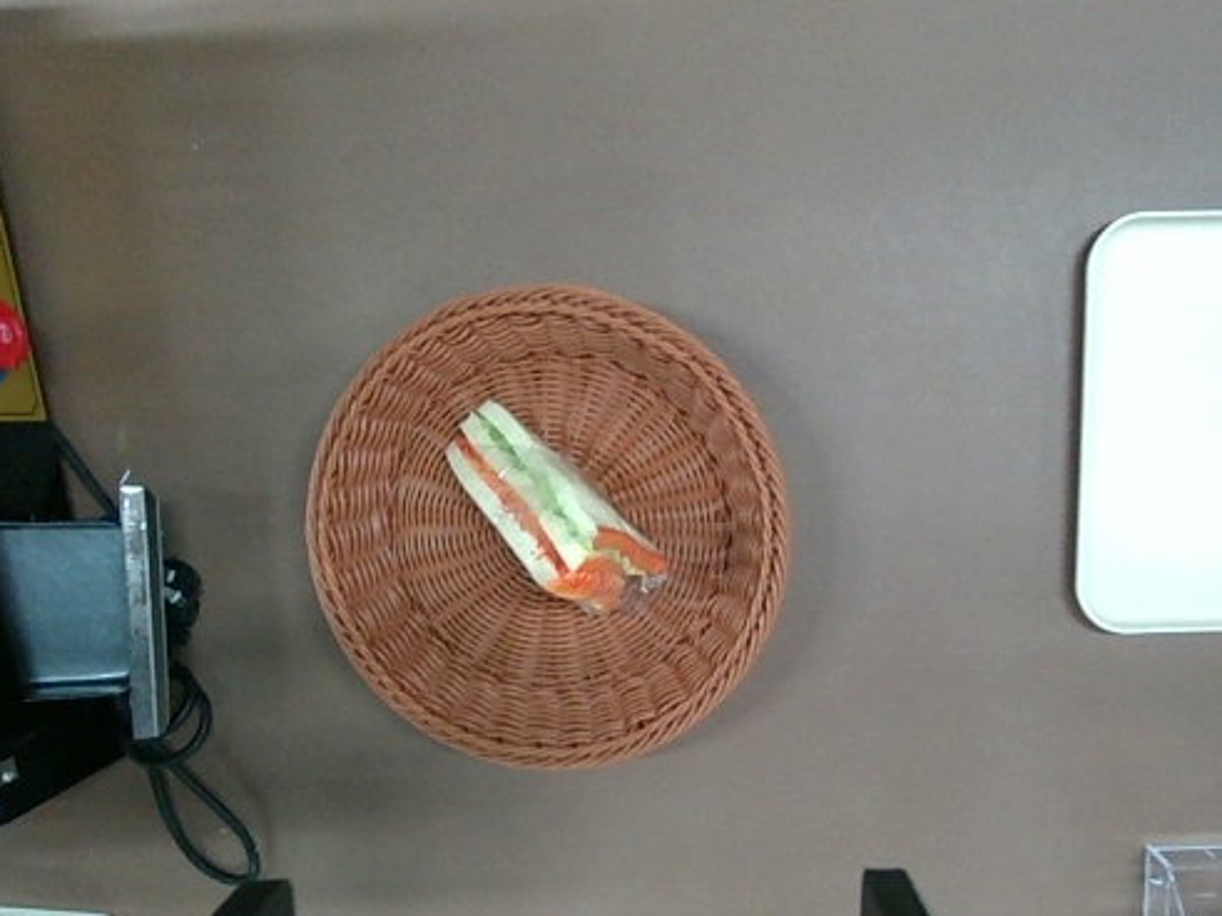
Question: With the sandwich in the right hand and the basket located at (396, 626) in the left, each pinched across its width, which hand has the smaller gap between its fingers, left arm or right arm?
Answer: right arm

Question: Which of the basket located at (396, 626) or the sandwich would a compact lightbox more easily hold for photographing?
Answer: the sandwich

